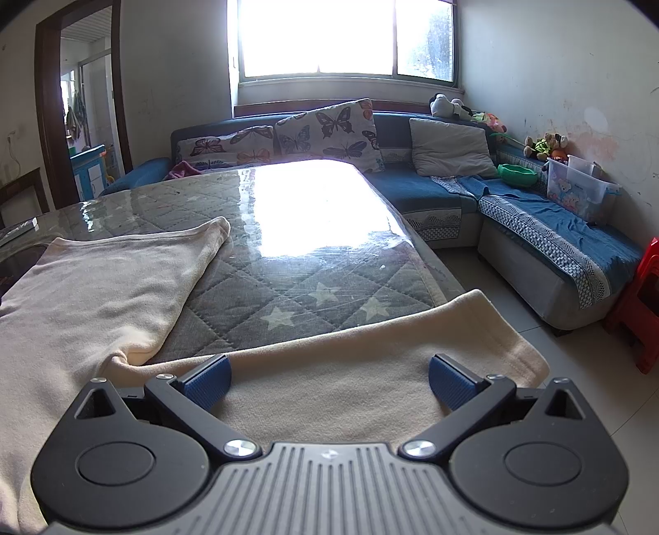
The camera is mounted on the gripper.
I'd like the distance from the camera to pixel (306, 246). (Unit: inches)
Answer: 11
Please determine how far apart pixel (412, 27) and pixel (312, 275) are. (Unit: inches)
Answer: 121
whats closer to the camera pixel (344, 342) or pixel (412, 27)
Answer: pixel (344, 342)
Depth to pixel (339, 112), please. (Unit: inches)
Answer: 64
